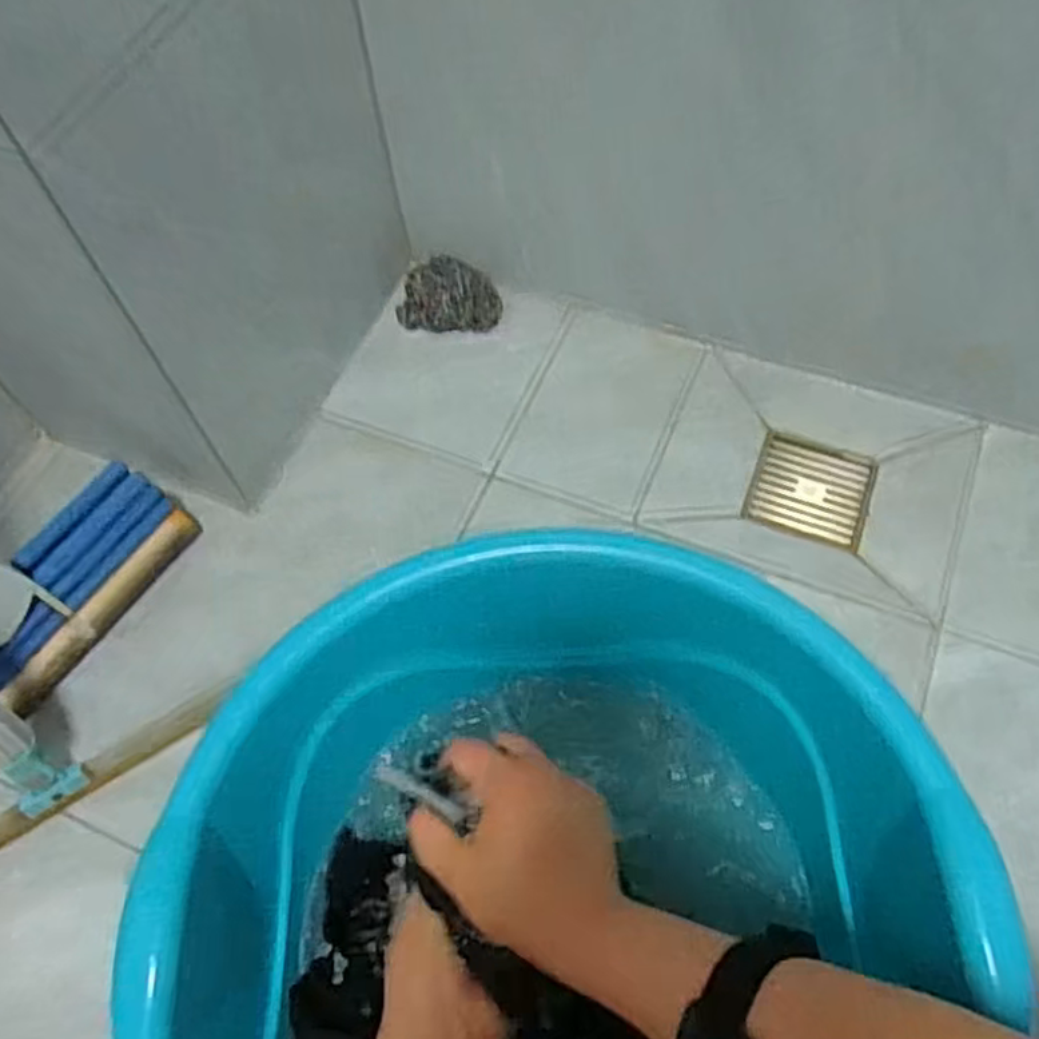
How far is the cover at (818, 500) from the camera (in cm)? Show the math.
Edges: (752, 473), (868, 508)
Real span ≈ 11.0 cm
Span in pixels = √((868 − 752)² + (508 − 473)²) = 121 px
Focal length ≈ 870 px
Distance from the camera = focal length × real span ÷ span in pixels = 870 × 11.0 ÷ 121 = 79.1 cm
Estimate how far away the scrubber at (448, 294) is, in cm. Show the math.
Edges: (395, 307), (503, 307)
Real span ≈ 11.0 cm
Span in pixels = 503 − 395 = 108 px
Distance from the camera = focal length × real span ÷ span in pixels = 870 × 11.0 ÷ 108 = 88.6 cm
